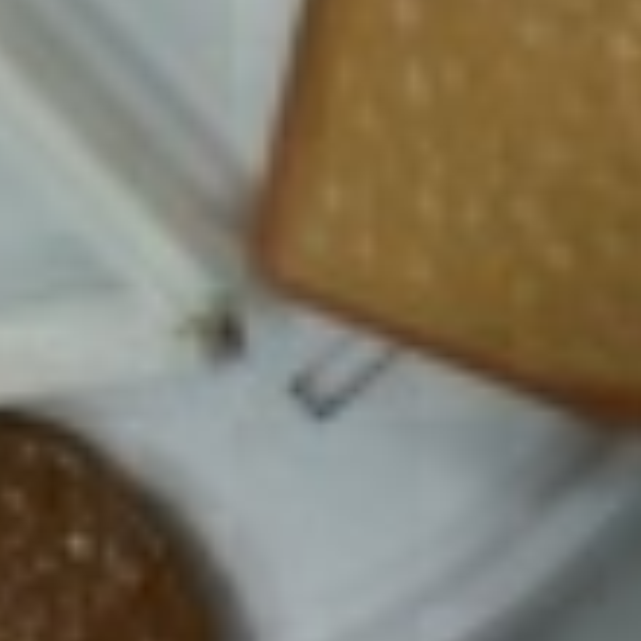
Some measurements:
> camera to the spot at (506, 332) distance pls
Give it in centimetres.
18.1 centimetres
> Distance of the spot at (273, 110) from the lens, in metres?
0.201 metres
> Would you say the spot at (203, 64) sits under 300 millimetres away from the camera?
yep
